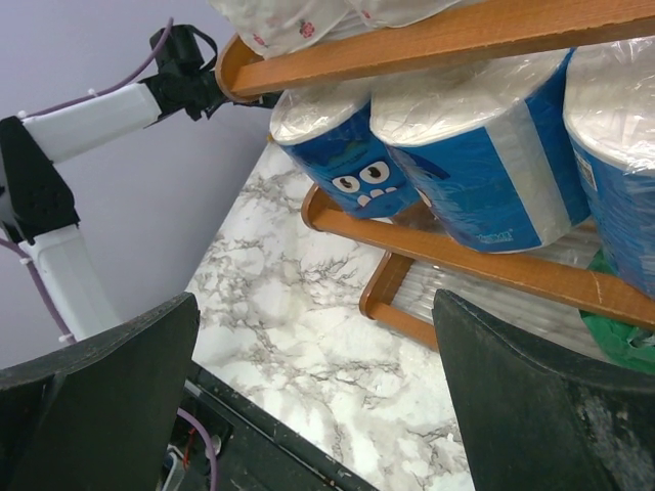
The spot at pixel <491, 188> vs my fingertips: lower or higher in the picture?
higher

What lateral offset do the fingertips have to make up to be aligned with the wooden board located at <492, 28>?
6.6 centimeters right

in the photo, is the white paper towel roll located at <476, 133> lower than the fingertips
no

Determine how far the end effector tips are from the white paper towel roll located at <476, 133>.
10.3 centimeters

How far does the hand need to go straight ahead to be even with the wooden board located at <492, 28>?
7.3 centimeters

